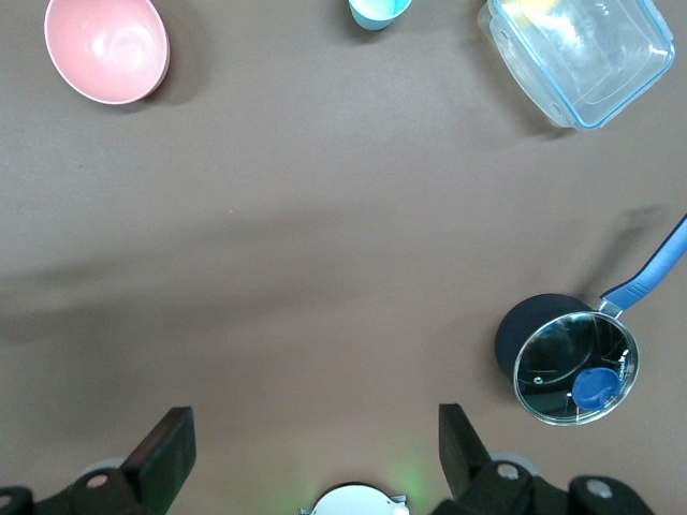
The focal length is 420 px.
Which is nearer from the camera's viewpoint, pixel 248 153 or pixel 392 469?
pixel 248 153

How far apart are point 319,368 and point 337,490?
8.80 inches

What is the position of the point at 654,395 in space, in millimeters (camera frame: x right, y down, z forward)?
(498, 220, 665)

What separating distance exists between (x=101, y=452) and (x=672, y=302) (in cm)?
93.2

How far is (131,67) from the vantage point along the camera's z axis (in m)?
0.516

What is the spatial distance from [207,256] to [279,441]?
1.067 feet

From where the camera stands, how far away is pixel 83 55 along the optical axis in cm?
49.9

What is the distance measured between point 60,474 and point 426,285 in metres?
0.677

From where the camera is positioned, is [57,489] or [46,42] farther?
[57,489]

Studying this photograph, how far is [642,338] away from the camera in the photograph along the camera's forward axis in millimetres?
638

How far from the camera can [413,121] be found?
0.549 metres

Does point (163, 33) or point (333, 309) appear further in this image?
point (333, 309)

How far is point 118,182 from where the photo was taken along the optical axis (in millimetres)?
563

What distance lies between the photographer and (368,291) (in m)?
0.610

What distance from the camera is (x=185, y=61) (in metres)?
0.525

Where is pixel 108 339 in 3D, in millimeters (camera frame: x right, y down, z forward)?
(-358, 122, 623)

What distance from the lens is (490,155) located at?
56.2 centimetres

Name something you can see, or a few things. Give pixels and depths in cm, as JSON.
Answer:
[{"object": "lidded saucepan", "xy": [568, 364], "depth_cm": 58.5}]
